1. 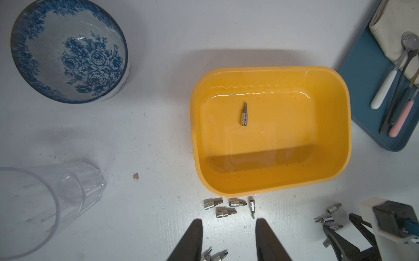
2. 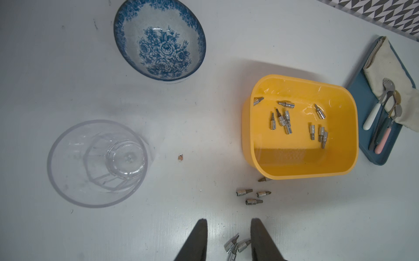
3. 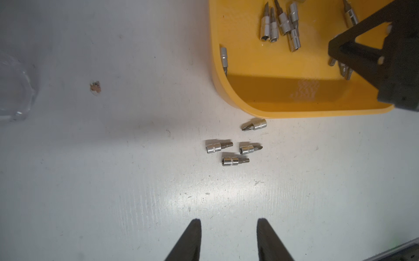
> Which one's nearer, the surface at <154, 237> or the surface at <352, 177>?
That's the surface at <154, 237>.
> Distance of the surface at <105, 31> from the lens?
It's 14.0cm away.
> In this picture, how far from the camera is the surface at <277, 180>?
22.9cm from the camera.
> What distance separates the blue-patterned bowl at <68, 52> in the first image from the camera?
20.3cm or so.
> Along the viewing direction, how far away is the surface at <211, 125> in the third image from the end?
The camera is 25.9cm from the surface at <211, 125> in the third image from the end.
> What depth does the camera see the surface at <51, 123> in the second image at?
Looks like 20.7cm.
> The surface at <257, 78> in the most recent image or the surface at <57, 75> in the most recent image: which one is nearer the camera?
The surface at <57, 75> in the most recent image, it seems.
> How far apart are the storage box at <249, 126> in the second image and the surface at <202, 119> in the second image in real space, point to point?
Estimated: 8.8cm.
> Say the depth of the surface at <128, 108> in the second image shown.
I'd say 23.6cm.
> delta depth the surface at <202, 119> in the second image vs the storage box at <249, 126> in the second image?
Depth difference is 3.7cm.
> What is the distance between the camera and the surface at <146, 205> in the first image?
Maybe 24.5cm.
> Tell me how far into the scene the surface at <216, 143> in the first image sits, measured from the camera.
I'd say 26.1cm.
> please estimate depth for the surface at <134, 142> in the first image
23.8cm or so.
